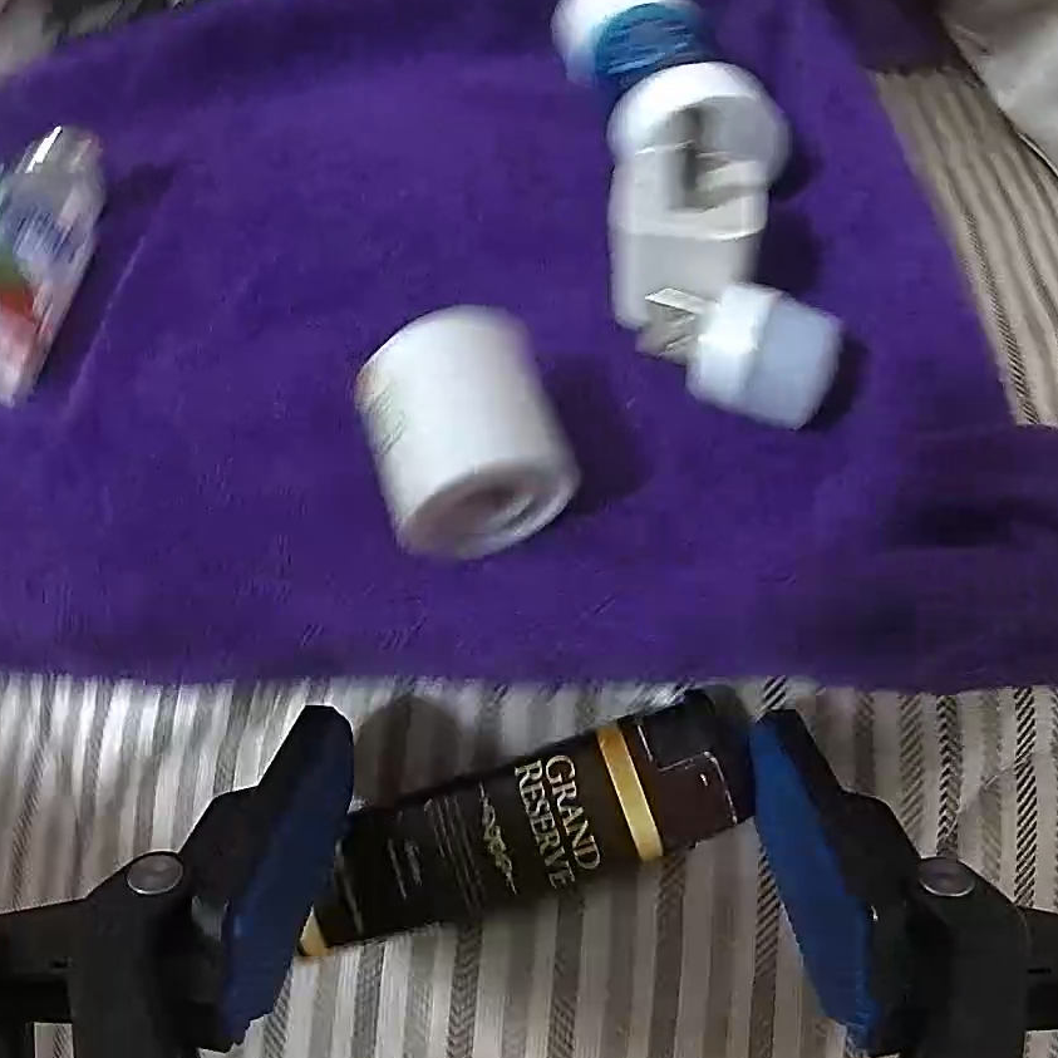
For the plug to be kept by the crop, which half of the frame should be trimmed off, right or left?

Left.

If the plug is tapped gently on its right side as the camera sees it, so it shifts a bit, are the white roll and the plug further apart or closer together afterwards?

Closer together.

